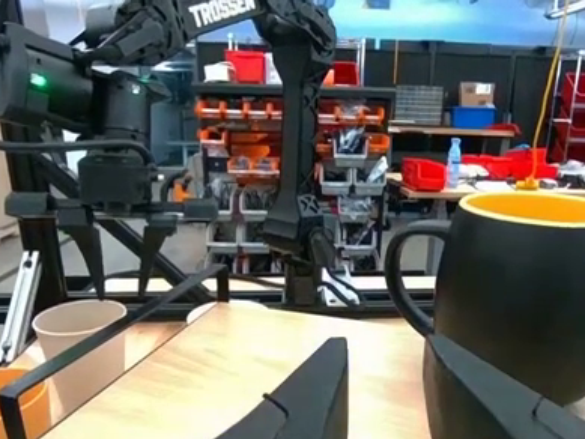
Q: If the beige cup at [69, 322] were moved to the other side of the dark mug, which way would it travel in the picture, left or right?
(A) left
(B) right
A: B
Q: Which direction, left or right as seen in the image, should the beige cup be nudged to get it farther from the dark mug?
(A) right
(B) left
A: B
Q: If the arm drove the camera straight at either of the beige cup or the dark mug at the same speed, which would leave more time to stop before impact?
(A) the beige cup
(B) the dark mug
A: A
